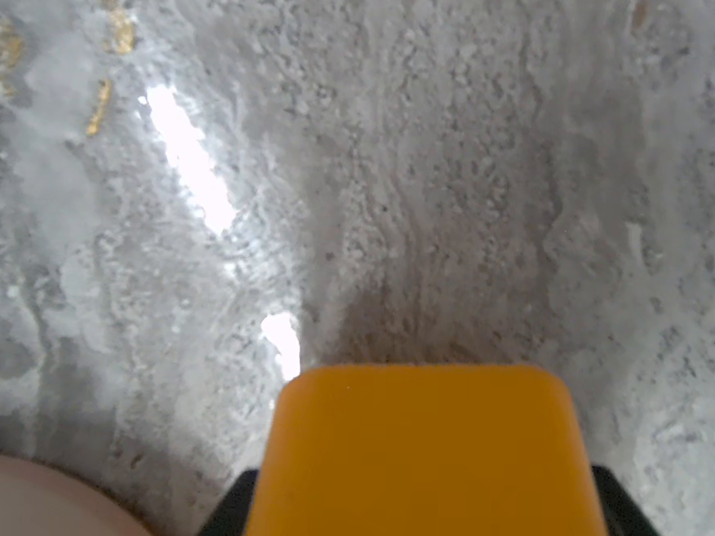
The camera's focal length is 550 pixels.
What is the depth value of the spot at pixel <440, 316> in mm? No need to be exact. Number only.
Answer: 104
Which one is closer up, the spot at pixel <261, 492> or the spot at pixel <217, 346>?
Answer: spot at pixel <261, 492>
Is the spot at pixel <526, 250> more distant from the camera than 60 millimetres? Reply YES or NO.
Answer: YES.
